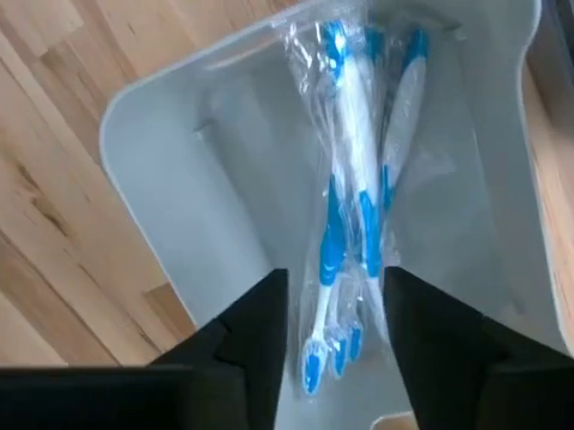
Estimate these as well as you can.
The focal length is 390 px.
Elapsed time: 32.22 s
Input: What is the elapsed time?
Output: 32.22 s
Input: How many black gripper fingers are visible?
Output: Two fingers
Input: Quick one: depth of the pale bin near (179, 167)?
Output: 6.7 inches
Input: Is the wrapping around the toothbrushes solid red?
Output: No, the wrapping around the toothbrushes is clear plastic.
Input: Of point (569, 269) and point (146, 358), which one is farther from the camera?
Output: point (146, 358)
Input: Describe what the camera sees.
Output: A pale grey bin sits on a wooden surface with blue and white toothbrushes in clear plastic inside it. Dark gripper fingers reach in from the bottom of the view.
Input: What distance separates point (543, 327) from the camera?
Output: 6.6 inches
Input: How far into the scene is point (439, 105), counting from the camera?
Output: 7.1 inches
